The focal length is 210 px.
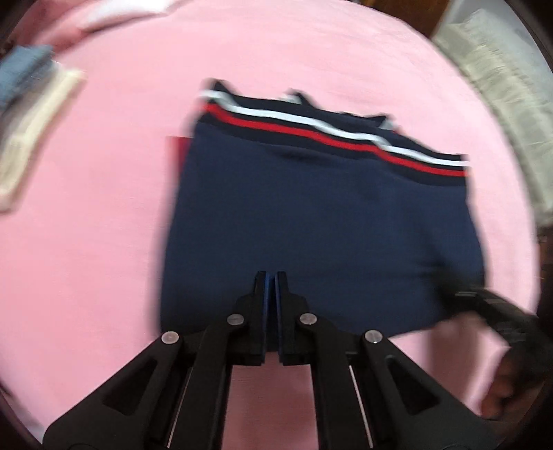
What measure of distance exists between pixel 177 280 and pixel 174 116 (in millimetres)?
165

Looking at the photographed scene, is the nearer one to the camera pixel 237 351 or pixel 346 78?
pixel 237 351

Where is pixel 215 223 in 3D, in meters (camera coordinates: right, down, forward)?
(-0.040, -0.002, 0.145)

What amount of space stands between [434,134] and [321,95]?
20.8cm

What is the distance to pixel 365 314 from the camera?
0.140 m

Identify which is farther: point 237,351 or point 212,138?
point 212,138

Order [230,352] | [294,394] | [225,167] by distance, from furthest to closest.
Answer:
[225,167] > [294,394] > [230,352]

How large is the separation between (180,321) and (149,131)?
0.180m

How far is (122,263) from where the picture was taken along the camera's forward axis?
129 millimetres

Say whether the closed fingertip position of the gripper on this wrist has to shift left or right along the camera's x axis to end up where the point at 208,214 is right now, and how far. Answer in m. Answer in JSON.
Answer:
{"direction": "left", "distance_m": 0.045}

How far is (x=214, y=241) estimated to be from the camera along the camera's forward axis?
0.141 meters

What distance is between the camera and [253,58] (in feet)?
0.796

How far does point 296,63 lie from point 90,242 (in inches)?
13.52

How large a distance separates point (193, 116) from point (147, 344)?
0.685 ft

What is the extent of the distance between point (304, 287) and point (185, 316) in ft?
0.274

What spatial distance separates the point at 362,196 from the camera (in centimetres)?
17.0

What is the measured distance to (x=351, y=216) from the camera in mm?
163

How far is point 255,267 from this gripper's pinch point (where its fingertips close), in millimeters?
15

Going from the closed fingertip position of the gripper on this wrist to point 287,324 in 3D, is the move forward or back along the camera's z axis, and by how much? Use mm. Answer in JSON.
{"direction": "back", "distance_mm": 54}

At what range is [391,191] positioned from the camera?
17.7 centimetres

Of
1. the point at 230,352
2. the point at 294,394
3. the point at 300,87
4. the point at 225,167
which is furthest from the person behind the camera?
the point at 300,87

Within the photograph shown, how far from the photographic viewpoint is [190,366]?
62mm

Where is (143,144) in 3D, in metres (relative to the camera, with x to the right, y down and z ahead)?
(-0.126, -0.079, 0.167)

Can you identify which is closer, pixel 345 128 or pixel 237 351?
pixel 237 351

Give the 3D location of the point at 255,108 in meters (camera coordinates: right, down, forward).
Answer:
(-0.016, -0.116, 0.186)

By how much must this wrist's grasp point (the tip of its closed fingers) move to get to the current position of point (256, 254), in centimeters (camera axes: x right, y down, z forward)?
(-1.0, -1.5, 1.1)

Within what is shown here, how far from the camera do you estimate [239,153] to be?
0.166 metres
